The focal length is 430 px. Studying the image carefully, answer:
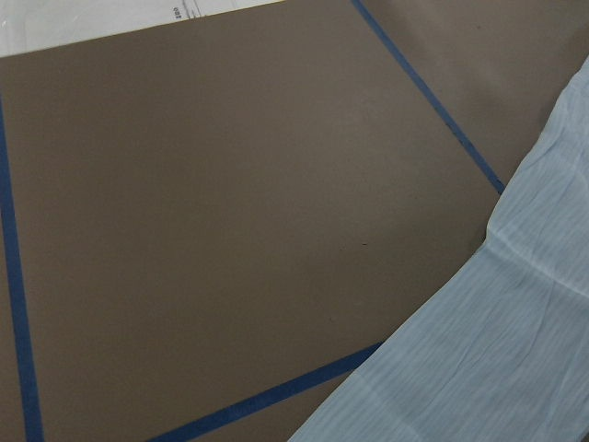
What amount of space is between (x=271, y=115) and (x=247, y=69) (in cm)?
6.7

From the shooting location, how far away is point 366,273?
339 millimetres

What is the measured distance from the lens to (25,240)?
33.1 centimetres

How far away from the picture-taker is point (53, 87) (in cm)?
41.2

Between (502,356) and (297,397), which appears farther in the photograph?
(502,356)

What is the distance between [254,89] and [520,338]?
12.71 inches

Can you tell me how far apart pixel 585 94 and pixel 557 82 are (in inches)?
1.23

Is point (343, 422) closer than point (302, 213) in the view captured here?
Yes

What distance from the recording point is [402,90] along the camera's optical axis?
44.3cm

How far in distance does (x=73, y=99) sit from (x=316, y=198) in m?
0.25

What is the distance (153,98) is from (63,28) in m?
0.31

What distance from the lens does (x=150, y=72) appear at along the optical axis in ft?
1.42

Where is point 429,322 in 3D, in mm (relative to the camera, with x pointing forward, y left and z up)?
(321, -101, -74)

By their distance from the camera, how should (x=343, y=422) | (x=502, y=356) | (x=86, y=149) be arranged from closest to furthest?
(x=343, y=422) → (x=502, y=356) → (x=86, y=149)

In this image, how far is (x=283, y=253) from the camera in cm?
34.2

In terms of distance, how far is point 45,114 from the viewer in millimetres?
394

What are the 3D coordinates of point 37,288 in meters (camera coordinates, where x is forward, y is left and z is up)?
(0.313, 0.189, -0.048)

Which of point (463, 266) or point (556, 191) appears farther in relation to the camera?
point (556, 191)

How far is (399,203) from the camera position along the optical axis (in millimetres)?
373

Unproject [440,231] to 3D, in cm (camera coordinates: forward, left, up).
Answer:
(36.2, -12.3, -0.7)

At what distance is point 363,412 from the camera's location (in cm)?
28.6

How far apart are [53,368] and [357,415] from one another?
0.21 meters

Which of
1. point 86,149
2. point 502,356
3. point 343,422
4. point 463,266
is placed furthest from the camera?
point 86,149
